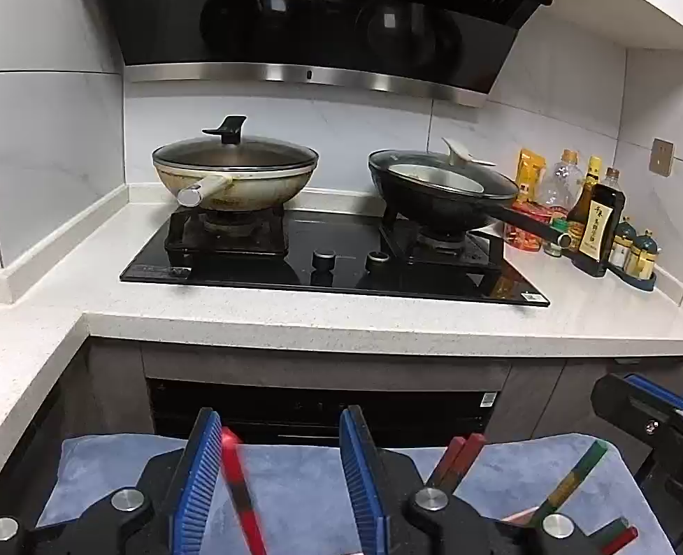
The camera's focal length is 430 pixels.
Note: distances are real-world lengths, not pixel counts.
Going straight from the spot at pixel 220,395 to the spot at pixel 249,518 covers 51cm.
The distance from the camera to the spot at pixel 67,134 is 67cm.
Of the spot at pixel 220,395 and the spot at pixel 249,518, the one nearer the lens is the spot at pixel 249,518.
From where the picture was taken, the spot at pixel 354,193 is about 111cm away.
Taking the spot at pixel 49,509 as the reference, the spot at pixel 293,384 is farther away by 33cm.
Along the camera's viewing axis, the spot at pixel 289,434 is 67cm out.
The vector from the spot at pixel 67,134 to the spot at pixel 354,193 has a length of 71cm.
